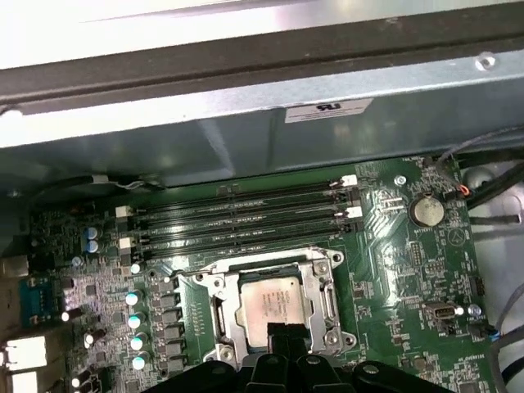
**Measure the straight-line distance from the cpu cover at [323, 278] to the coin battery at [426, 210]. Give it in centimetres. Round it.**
8

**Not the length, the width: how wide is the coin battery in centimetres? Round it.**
2

